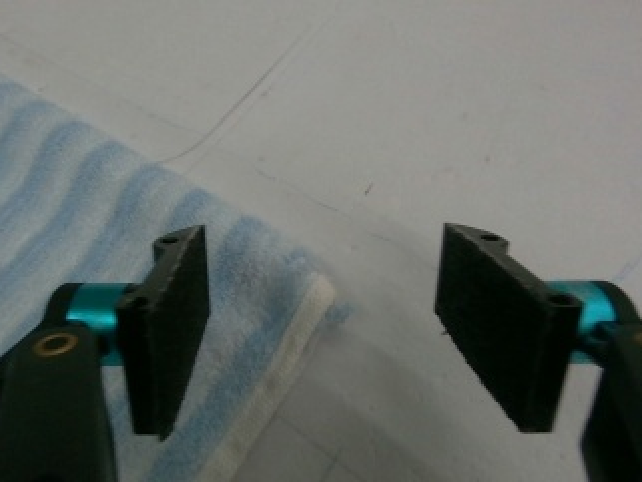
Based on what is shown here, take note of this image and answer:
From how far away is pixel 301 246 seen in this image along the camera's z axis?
0.436 ft

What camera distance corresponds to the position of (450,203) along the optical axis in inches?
5.49

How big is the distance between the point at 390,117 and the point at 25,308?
0.441 ft

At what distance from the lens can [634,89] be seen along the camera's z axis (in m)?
0.159

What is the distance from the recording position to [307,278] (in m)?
0.111

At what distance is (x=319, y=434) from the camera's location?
110 millimetres

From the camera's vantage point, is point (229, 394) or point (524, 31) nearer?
point (229, 394)

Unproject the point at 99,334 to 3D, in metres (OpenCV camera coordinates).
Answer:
(-0.037, 0.015, 0.069)

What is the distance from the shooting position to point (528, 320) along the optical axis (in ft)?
0.237

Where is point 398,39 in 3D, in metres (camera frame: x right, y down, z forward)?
(0.030, -0.079, 0.173)

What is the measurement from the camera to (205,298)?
9.5 centimetres

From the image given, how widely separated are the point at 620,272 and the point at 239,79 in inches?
5.49

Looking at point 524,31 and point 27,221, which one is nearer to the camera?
point 27,221

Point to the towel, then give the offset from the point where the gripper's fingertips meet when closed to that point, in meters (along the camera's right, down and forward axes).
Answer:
[5,201], offset (-0.108, -0.020, 0.029)

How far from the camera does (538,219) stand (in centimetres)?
13.7

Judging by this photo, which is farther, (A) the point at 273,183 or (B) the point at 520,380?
(A) the point at 273,183

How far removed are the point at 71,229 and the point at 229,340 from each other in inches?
2.68

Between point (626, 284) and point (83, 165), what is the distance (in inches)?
6.75
